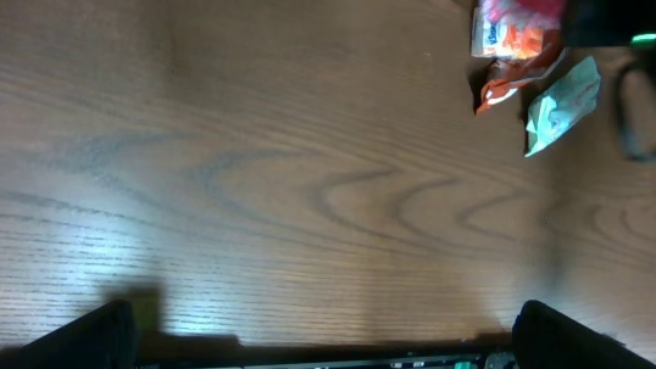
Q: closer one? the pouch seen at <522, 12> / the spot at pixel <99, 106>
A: The spot at pixel <99, 106>.
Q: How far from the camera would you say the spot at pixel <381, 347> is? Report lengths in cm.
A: 45.7 cm.
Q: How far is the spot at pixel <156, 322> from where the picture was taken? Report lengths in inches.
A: 14.0 in.
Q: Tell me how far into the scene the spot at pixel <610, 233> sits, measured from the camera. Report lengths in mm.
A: 593 mm.
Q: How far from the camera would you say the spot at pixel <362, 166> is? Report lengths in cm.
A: 41.5 cm.
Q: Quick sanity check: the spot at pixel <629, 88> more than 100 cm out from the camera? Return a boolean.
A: False
